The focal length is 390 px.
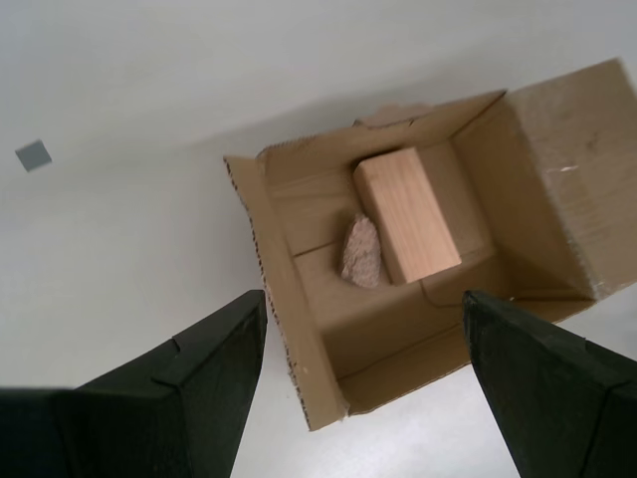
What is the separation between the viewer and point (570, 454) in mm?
65

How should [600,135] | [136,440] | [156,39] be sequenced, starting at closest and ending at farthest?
[136,440], [600,135], [156,39]

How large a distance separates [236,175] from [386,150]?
0.216 m

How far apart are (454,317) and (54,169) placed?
15.94 inches

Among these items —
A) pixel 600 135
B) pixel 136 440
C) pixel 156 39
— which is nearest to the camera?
pixel 136 440

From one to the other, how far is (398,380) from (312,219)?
168 mm

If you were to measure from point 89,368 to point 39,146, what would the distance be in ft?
0.663

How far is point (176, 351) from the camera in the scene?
0.222 ft

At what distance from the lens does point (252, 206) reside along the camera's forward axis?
213mm

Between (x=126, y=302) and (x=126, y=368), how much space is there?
320 mm

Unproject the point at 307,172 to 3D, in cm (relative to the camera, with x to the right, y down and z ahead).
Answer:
(-1.7, -6.8, 37.1)

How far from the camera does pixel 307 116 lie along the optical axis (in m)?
0.404

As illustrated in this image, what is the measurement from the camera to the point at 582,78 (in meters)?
0.302

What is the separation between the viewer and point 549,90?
31.4 centimetres

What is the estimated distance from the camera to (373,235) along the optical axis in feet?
1.210

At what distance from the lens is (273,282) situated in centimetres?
20.6

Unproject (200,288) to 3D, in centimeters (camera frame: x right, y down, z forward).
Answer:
(-11.5, 4.1, 36.0)

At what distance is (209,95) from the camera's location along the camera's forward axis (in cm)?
38.7

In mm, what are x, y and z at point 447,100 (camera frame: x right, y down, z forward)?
(140, -165, 443)

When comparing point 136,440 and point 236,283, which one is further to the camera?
point 236,283

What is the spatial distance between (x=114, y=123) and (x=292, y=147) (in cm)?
18.8

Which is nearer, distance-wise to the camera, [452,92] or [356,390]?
[356,390]

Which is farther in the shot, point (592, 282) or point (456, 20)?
point (456, 20)
